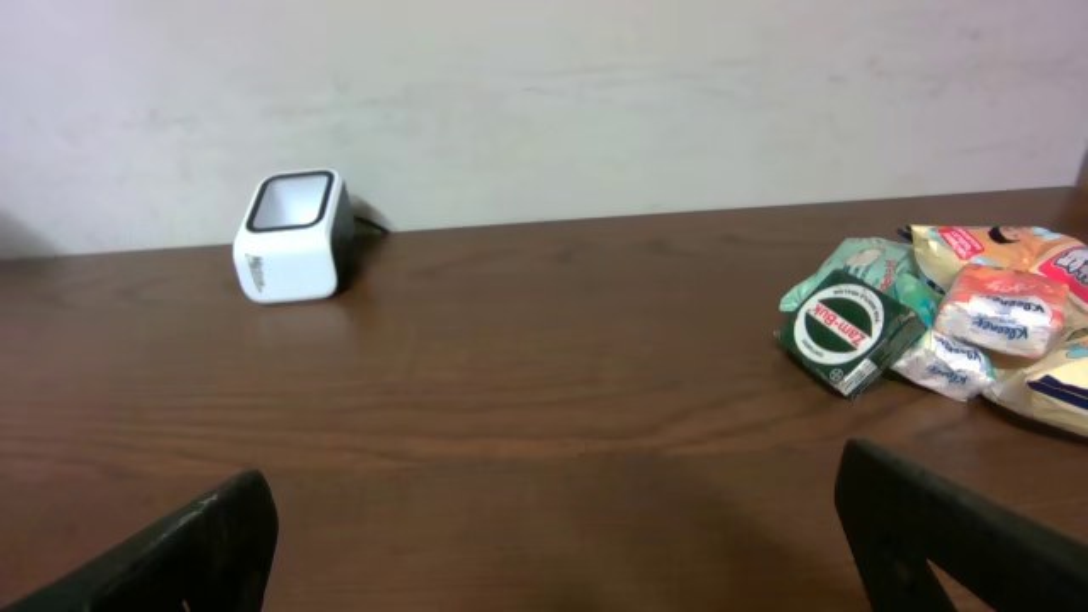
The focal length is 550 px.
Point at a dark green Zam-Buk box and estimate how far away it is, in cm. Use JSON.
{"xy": [852, 328], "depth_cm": 33.7}
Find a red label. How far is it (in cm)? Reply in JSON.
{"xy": [957, 237], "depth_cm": 37.6}
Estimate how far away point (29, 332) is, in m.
0.50
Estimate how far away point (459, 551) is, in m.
0.27
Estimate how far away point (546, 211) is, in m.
0.61
